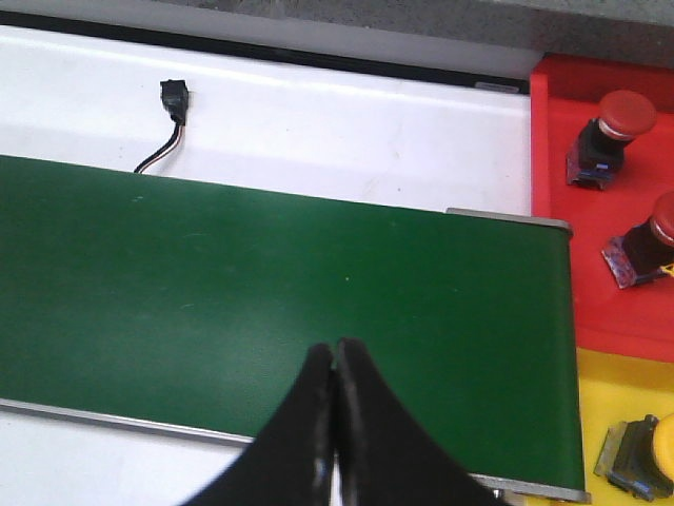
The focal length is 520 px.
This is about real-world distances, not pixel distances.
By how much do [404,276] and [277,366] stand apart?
0.090 meters

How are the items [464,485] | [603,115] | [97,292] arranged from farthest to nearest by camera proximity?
[603,115] > [97,292] > [464,485]

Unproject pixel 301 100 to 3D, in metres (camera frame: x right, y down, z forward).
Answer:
(-0.028, -0.124, 0.458)

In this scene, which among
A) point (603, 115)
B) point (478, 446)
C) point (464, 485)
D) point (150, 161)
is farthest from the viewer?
point (150, 161)

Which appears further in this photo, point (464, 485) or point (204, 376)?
point (204, 376)

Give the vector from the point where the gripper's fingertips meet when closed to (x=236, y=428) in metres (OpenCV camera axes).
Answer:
(-0.053, 0.064, 0.152)

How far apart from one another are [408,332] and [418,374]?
0.078 ft

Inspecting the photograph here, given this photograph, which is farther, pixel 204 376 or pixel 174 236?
pixel 174 236

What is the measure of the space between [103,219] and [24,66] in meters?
0.250

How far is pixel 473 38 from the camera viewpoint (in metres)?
0.410

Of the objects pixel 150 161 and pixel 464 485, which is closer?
pixel 464 485

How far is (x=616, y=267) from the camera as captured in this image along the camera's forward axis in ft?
1.220

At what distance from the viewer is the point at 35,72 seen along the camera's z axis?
1.540ft

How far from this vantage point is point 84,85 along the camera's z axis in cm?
46.2

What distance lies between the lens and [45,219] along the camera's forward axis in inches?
12.60

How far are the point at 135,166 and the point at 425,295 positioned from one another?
0.262 m

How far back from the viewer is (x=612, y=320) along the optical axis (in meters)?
0.365

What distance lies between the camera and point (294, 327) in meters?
0.293

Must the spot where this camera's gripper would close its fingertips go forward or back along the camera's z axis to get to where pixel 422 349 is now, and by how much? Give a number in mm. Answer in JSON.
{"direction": "forward", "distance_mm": 173}

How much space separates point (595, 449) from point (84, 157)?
42.8 centimetres

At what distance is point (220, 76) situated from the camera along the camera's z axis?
469 millimetres

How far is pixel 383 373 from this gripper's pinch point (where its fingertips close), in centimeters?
17.3

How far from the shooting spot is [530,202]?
0.412 m

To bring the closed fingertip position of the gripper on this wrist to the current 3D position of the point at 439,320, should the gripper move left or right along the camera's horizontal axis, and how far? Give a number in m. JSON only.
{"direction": "right", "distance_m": 0.058}

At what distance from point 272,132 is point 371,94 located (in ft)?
0.314

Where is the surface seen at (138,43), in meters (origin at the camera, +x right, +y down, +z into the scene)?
(-0.181, -0.183, 0.486)

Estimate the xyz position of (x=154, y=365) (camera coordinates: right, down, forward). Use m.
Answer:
(-0.097, 0.067, 0.282)
